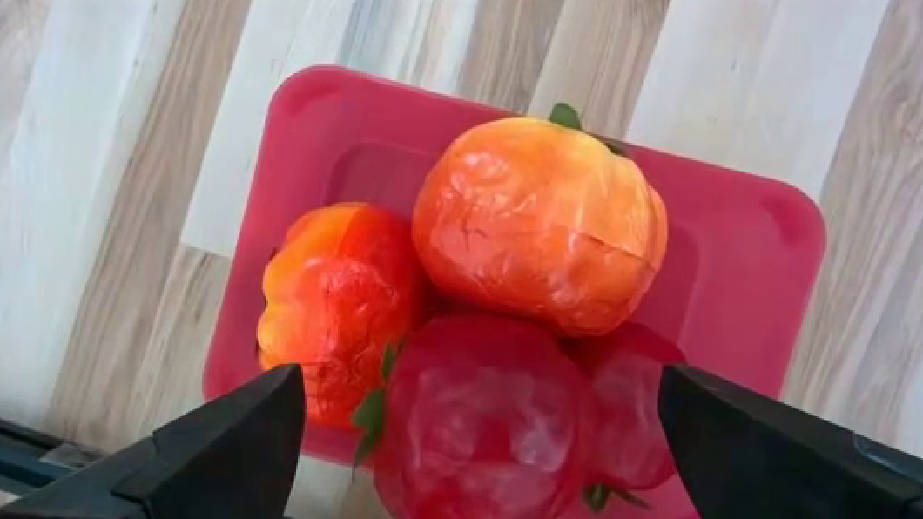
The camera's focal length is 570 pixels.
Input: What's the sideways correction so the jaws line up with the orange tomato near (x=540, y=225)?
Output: right by 0.8 in
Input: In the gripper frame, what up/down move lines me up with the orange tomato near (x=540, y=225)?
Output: up by 0.8 in
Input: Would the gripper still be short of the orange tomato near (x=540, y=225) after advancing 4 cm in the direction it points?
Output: yes
